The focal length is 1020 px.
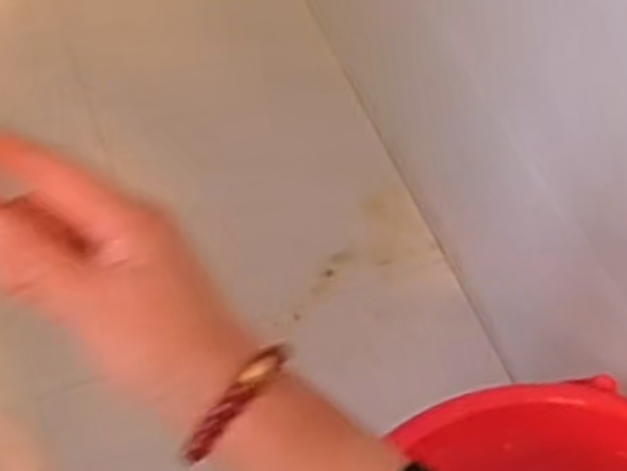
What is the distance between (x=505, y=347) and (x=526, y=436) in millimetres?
366

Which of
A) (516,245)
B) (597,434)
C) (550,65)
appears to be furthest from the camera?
(516,245)

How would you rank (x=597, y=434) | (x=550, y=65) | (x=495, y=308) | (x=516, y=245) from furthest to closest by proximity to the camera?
(x=495, y=308)
(x=516, y=245)
(x=550, y=65)
(x=597, y=434)

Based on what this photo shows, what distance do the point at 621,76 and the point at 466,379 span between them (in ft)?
1.414

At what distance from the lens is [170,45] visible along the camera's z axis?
5.232 feet

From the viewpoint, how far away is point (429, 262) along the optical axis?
110.7 centimetres

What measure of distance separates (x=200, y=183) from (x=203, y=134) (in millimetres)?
80

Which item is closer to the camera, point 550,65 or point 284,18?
point 550,65

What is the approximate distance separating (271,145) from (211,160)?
10.3 centimetres

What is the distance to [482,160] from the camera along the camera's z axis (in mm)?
972

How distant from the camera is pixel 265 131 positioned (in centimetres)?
161.9

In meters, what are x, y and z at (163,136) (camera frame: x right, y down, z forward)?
(-0.237, -0.158, 1.654)

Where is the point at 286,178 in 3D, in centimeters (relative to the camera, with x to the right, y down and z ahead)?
(-4.3, -9.1, 163.6)

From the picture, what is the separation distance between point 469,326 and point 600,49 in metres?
0.415

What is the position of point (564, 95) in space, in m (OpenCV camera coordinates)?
(0.195, -0.108, 0.776)

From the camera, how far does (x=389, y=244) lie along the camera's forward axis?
44.37 inches

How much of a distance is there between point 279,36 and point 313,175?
0.737 feet

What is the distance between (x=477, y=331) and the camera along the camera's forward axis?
1058mm

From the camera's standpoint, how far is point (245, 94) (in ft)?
5.253

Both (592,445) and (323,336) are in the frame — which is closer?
(592,445)

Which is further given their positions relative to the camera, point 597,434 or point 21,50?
point 21,50

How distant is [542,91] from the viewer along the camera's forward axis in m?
0.809

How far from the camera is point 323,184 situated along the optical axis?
1620 mm
